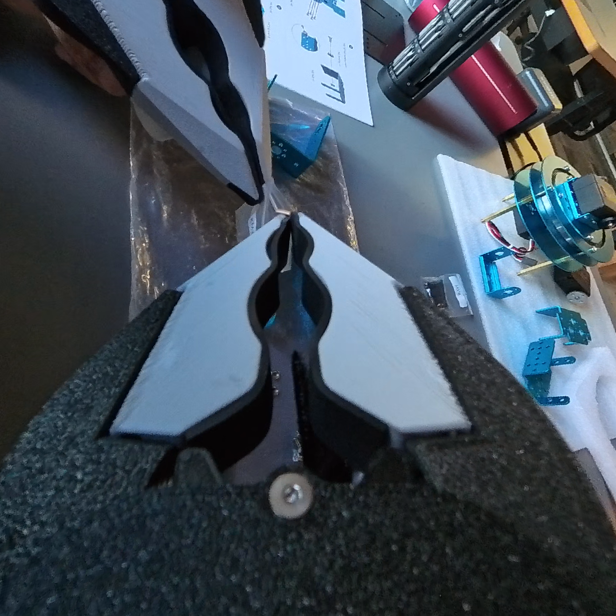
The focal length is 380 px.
farther from camera: the red cylinder at [488, 89] than the instruction sheet at [312, 0]? Yes or no?
yes
Please tell me the depth of the point at [515, 284] as seen from the camera. (Unit: mm) Just the number.
416
What distance is the point at [172, 359] from the camera at? (Unit: mm) Just the number.
78
What is the depth value of the point at [297, 166]? (Unit: mm) Just the number.
277
How far apart are the instruction sheet at [312, 0] and the red cylinder at [488, 89] in real space, point to point? (Unit: mm) Just the number.
257
Guess how far the point at [130, 290] is from the lens. (Unit: mm) Just the number.
202
If you measured from the camera, how much farther would the point at [474, 323] be than the point at [4, 102]? (Unit: mm) Just the number.
177
please estimate depth for the point at [293, 130]
(Unit: mm) Just the number.
295
